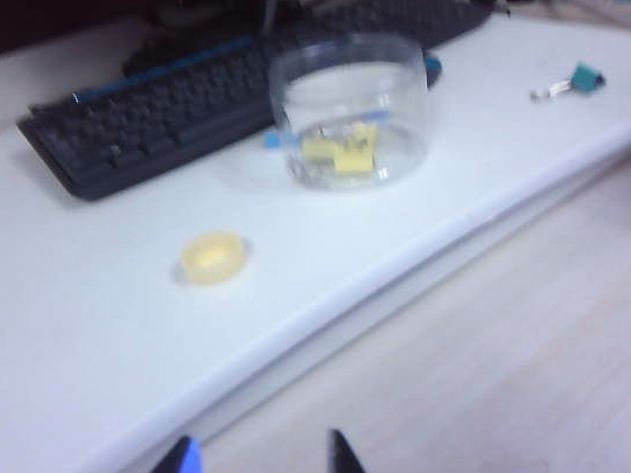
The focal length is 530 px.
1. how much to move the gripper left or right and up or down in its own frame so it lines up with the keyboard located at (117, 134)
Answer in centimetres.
14.5 centimetres to the left and 4.9 centimetres down.
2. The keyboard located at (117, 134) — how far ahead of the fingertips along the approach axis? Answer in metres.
0.325 metres.
